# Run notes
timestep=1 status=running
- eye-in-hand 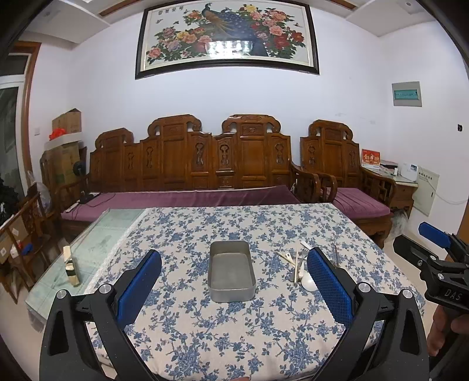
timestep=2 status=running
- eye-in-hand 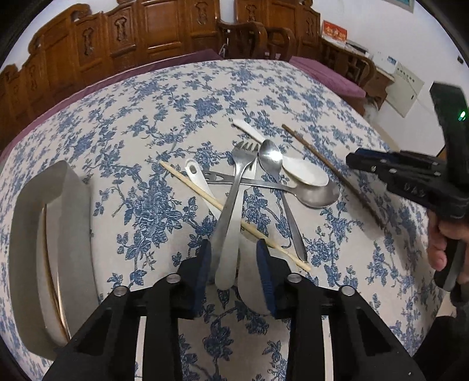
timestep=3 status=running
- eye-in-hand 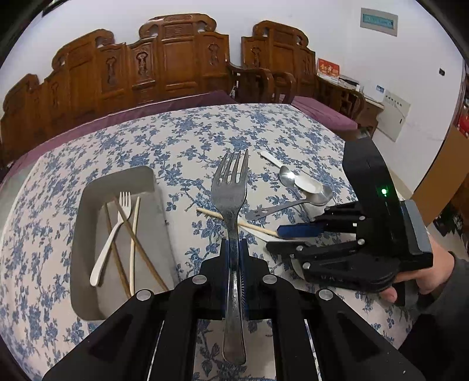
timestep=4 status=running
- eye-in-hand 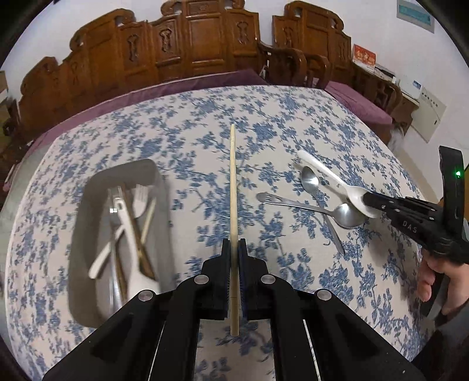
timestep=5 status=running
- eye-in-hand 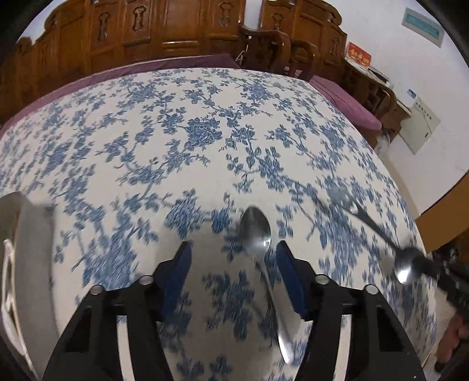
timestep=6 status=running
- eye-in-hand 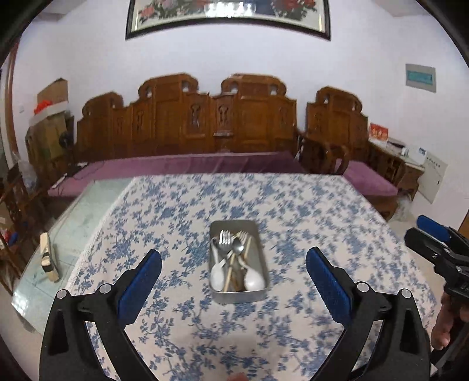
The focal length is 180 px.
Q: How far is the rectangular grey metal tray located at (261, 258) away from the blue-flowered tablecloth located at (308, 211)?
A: 28.0 cm
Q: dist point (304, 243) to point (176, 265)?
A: 34.0 cm
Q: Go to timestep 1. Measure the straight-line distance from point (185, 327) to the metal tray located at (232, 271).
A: 22.7 cm
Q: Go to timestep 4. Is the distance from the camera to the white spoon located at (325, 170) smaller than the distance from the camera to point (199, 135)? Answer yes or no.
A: yes
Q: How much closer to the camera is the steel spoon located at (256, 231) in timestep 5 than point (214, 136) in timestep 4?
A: 18.4 cm
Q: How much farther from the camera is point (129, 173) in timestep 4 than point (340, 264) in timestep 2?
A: 7.4 cm
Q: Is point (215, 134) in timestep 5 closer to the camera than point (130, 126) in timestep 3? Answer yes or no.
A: yes
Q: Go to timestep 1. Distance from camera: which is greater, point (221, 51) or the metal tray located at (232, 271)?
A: point (221, 51)
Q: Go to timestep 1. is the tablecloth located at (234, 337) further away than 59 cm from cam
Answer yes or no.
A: no
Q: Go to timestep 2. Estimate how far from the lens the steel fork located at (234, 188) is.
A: 18.4 cm
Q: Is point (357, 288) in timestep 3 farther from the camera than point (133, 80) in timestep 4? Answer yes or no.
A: no
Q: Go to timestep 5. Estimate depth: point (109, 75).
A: 55.8 cm
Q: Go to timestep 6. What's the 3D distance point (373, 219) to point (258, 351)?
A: 61.3 cm
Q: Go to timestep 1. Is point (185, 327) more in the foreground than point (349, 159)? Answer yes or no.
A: yes
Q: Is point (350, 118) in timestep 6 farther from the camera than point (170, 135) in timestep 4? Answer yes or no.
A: yes
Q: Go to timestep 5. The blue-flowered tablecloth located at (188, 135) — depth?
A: 21.4 cm
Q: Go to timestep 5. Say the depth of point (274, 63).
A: 46.6 cm
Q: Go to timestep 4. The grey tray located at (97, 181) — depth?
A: 21.1 cm
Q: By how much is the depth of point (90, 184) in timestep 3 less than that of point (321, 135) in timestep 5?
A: 5.9 cm
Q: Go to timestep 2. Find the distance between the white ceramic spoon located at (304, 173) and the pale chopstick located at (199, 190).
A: 11.8 cm
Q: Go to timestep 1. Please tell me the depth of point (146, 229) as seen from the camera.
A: 73.4 cm
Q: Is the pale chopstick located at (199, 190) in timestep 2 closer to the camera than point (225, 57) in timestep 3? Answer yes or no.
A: yes
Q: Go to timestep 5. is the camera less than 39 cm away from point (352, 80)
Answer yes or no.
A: no
